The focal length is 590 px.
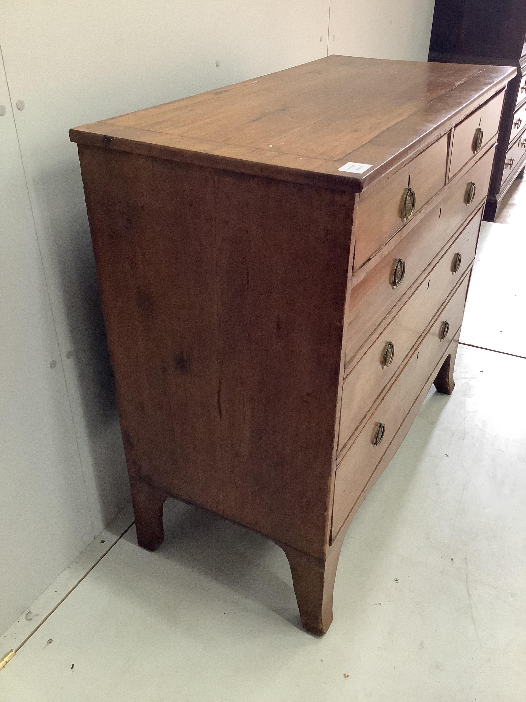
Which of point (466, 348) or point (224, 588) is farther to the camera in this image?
point (466, 348)

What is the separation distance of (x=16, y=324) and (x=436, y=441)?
49.2 inches

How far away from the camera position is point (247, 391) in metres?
1.06

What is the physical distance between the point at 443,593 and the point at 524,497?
0.42 metres

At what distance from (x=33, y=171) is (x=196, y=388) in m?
0.48

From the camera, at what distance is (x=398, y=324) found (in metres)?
1.21

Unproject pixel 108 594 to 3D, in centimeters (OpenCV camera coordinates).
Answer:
(-35, 55, 134)

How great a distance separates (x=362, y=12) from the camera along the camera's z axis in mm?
2107

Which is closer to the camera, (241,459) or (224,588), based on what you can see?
(241,459)

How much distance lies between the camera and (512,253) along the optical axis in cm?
292

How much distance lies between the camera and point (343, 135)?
37.4 inches

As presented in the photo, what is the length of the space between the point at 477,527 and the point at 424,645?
0.38 meters

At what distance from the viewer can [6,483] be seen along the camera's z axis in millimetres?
1146

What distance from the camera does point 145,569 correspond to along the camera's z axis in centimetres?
140

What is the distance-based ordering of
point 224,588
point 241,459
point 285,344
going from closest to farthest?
point 285,344
point 241,459
point 224,588

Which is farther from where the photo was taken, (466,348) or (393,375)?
(466,348)

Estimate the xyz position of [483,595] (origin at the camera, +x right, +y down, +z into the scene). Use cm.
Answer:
(50, 55, 134)

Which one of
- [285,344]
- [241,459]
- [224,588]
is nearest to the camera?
[285,344]

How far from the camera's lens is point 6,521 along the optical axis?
3.83 feet

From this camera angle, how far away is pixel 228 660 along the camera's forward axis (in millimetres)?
1204

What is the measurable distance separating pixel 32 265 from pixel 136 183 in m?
0.27

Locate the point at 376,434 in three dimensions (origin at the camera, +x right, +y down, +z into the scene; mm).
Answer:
(239, 176, 1252)

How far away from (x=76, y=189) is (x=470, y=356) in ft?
5.19
